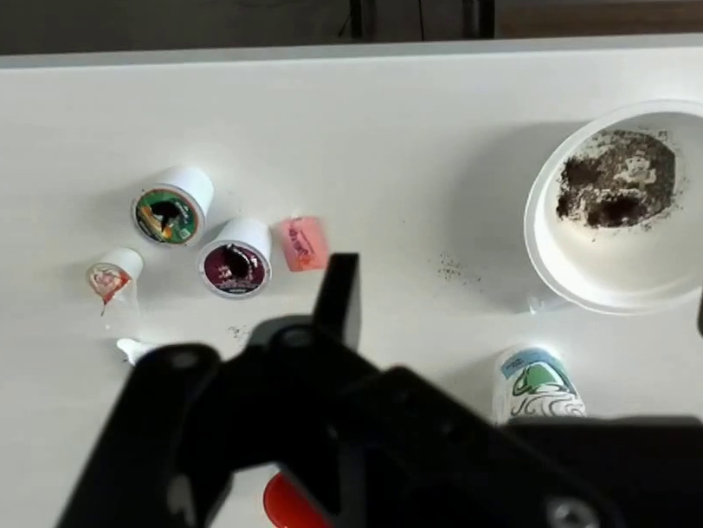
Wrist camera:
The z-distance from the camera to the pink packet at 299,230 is forty-six centimetres.
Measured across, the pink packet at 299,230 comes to three centimetres.
